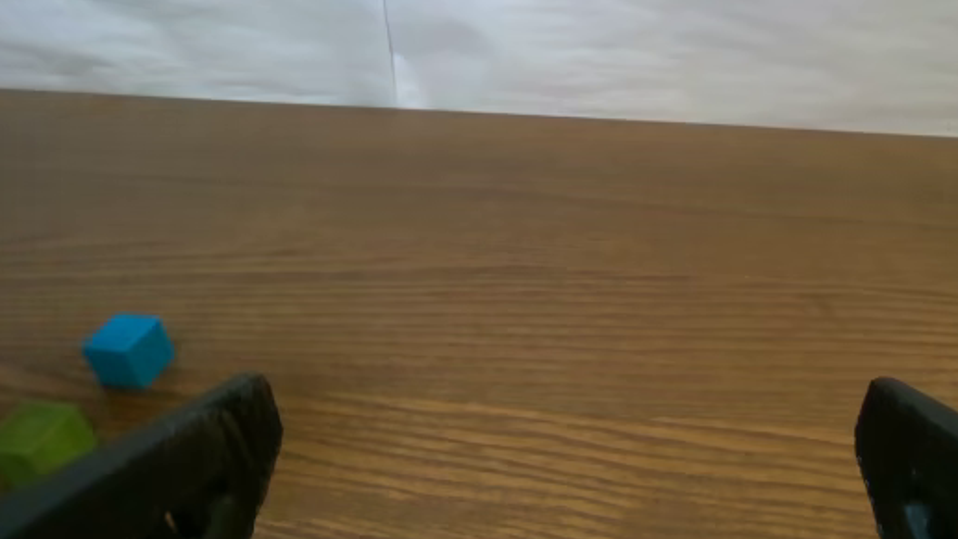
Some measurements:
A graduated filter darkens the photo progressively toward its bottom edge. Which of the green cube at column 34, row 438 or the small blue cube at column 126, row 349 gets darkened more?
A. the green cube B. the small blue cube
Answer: A.
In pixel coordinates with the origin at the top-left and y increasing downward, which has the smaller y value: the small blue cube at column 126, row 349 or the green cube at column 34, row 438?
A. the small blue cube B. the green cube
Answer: A.
